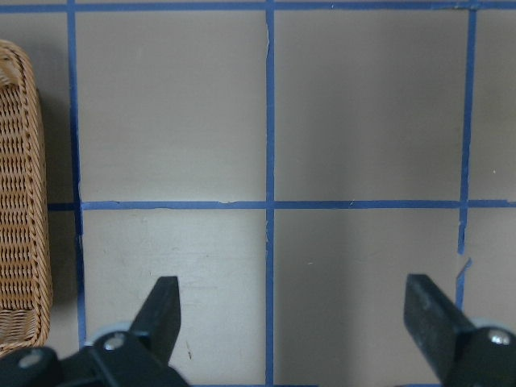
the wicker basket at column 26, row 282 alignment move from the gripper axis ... 313 millimeters to the left and 135 millimeters down
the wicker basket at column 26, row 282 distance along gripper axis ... 278 millimeters
